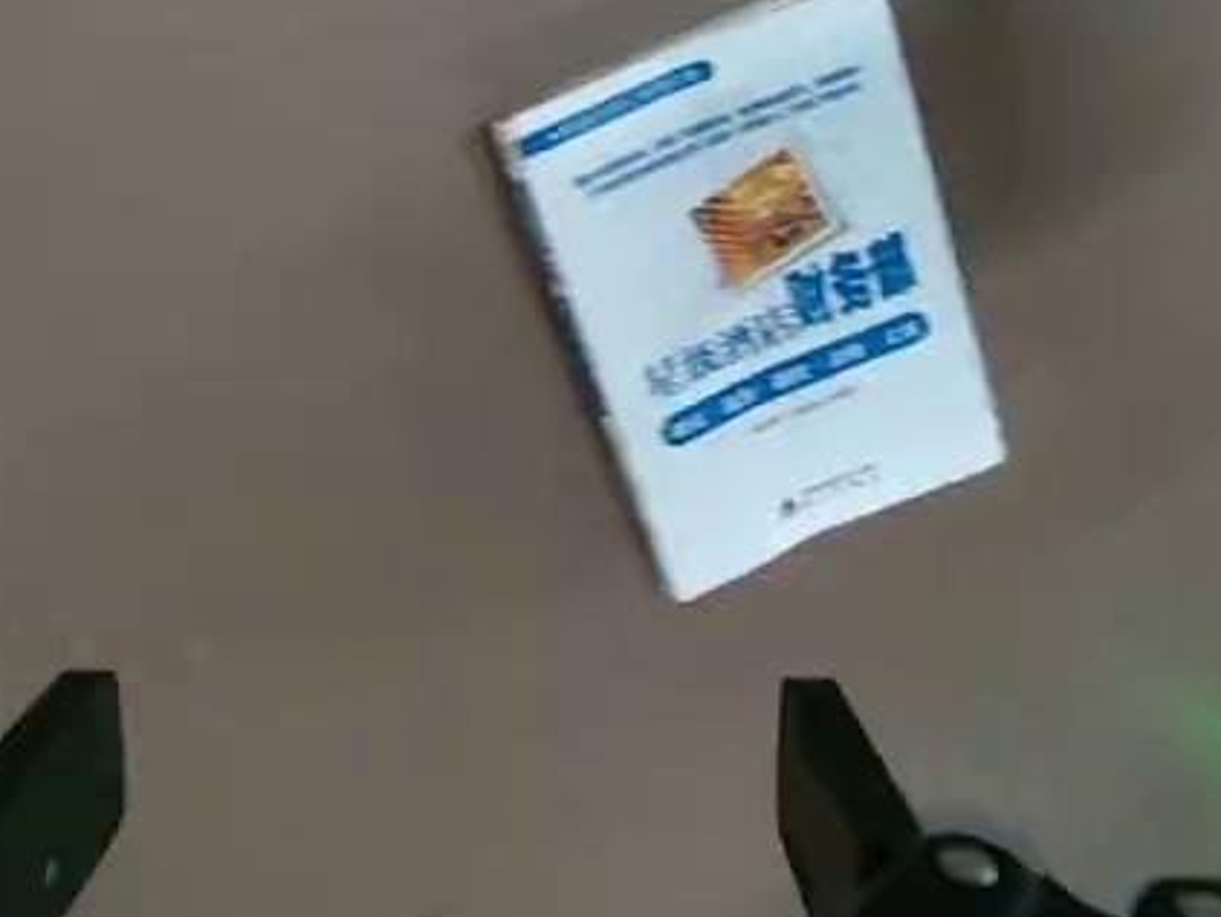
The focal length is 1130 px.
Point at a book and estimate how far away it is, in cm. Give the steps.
Position in the image: (727, 195)
Edges: (678, 38), (863, 516)
Size in pixels = √((863 - 678)² + (516 - 38)²) = 513 px
Physical size ≈ 23.7 cm
Distance from the camera = focal length × physical size / size in pixels = 1130 × 23.7 / 513 = 52.2 cm
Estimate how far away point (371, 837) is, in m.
0.497
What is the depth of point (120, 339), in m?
0.422
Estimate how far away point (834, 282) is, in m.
0.507
